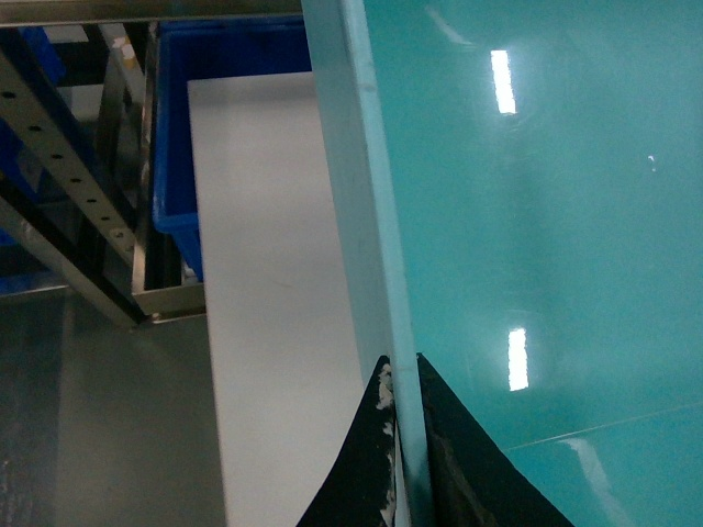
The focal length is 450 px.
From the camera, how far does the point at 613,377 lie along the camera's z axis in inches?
7.53

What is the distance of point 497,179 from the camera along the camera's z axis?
0.636ft

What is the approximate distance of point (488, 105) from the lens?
0.647ft

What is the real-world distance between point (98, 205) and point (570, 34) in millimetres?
682

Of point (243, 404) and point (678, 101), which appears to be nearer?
point (678, 101)

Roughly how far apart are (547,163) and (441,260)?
69 millimetres

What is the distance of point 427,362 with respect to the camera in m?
0.088

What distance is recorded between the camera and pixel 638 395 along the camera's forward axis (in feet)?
0.625

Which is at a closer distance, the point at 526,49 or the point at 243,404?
the point at 526,49

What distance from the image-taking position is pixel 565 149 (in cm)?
20.1

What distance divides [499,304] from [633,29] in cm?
15.2

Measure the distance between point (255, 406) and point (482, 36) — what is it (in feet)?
0.854

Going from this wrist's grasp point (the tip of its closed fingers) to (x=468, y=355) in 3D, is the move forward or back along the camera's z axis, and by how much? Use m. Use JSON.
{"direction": "forward", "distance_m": 0.081}

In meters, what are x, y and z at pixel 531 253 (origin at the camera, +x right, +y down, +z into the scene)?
(0.074, -0.009, 0.193)

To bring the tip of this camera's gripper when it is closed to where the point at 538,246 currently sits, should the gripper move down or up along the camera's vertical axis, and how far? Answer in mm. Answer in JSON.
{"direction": "up", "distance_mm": 35}

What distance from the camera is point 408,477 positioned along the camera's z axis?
0.075 m

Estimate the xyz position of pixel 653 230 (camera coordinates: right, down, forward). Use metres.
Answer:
(0.136, -0.021, 0.205)

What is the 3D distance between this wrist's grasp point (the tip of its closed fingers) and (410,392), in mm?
23

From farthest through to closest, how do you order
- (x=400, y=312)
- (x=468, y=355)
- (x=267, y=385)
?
(x=267, y=385) → (x=468, y=355) → (x=400, y=312)

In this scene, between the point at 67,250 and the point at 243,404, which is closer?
the point at 243,404

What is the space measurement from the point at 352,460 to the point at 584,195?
18.0cm

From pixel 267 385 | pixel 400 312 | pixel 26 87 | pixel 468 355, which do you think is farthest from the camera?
pixel 26 87

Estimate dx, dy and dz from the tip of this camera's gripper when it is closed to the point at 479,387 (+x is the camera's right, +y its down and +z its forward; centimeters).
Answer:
(4.0, 2.3, 8.0)

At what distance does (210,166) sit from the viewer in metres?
0.394

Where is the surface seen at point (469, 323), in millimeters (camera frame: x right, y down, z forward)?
(45, 20, 184)

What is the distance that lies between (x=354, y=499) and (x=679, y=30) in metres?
0.266

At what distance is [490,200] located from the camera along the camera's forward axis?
192 millimetres
